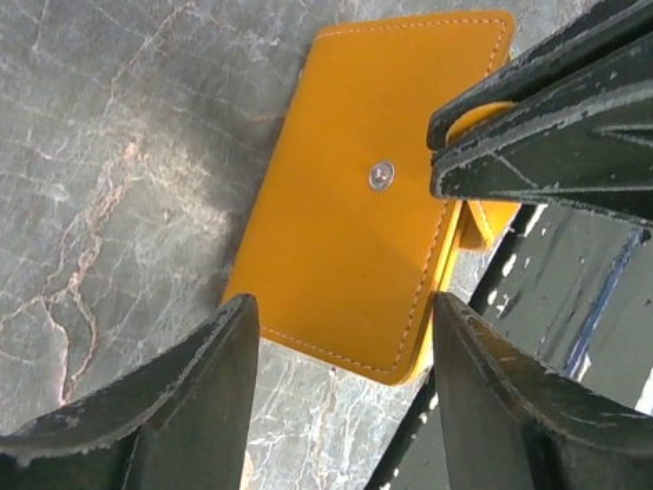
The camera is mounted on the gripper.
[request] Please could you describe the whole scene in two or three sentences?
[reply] An orange-yellow, wallet-like item with stitched edges and a round metal snap rests on a grey surface with pale and brownish veins. Worn black gripper fingers reach in from the edges of the photo, with some close around the item. A dark, scuffed area with white flecks and a blue streak is visible on the right.
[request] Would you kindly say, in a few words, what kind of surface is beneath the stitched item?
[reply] A grey marble-patterned surface
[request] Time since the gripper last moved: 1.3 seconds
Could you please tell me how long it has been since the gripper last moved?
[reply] 1.3 seconds
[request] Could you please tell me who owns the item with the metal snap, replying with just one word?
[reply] Unknown
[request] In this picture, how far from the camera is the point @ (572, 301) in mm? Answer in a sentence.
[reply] The point @ (572, 301) lies at roughly 280mm from the camera.
